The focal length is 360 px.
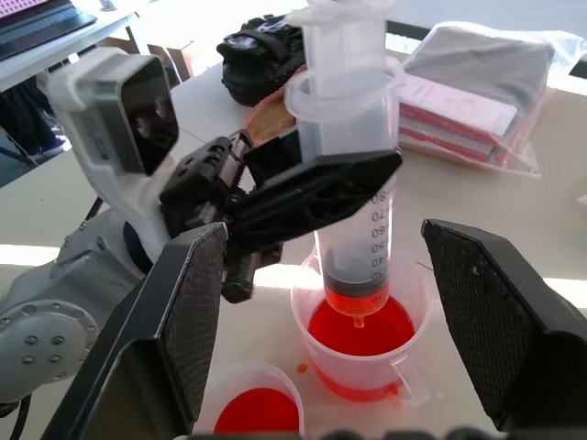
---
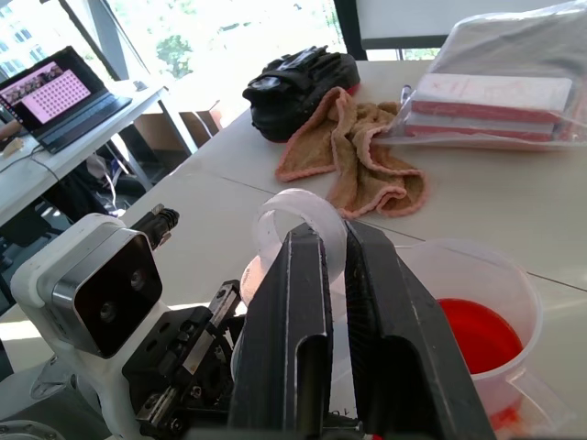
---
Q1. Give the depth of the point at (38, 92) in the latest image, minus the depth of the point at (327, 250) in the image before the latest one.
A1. 1144 mm

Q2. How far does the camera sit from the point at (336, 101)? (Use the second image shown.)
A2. 579 mm

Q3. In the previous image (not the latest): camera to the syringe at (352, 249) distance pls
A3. 166 mm

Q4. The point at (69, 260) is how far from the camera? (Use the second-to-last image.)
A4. 177 mm

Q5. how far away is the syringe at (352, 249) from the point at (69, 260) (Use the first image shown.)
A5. 140 mm

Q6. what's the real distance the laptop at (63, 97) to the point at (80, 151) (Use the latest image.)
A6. 360 mm

